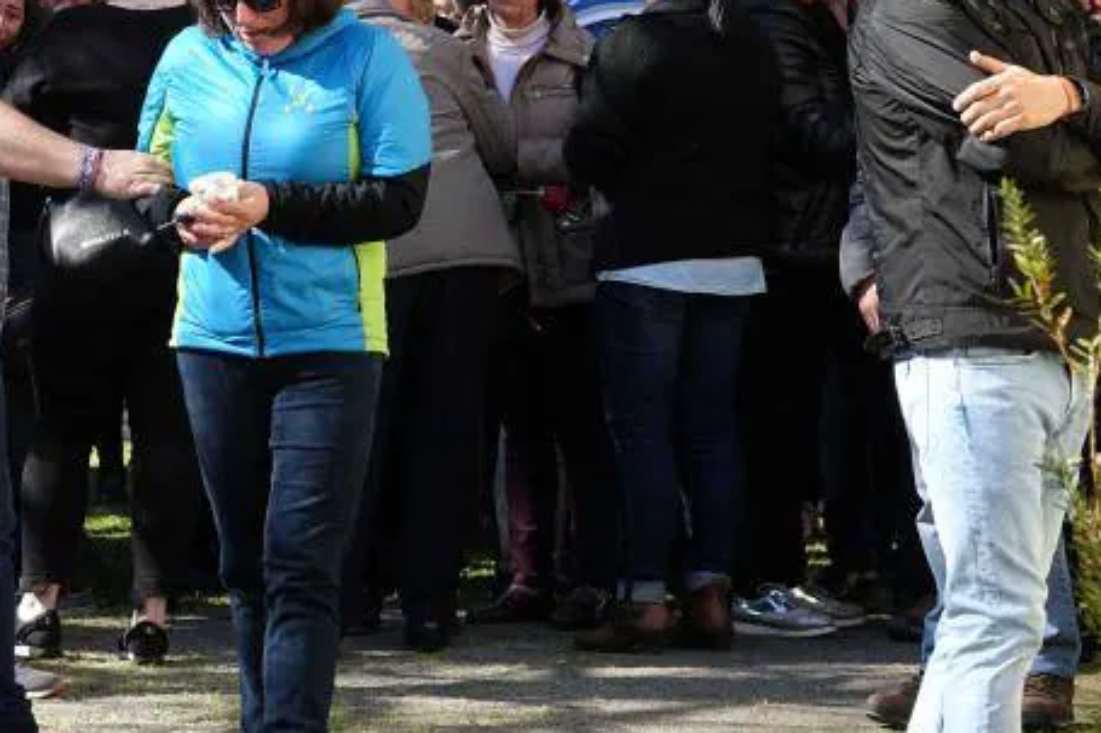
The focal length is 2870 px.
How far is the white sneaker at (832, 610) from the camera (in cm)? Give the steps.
Opposite edges: (789, 591), (866, 620)
True size across the line of sight ≈ 24.7 cm
Size in pixels = sqrt((866 - 789)^2 + (620 - 591)^2) = 82 px
Distance from the camera = focal length * true size / size in pixels = 2870 * 24.7 / 82 = 864.5 cm
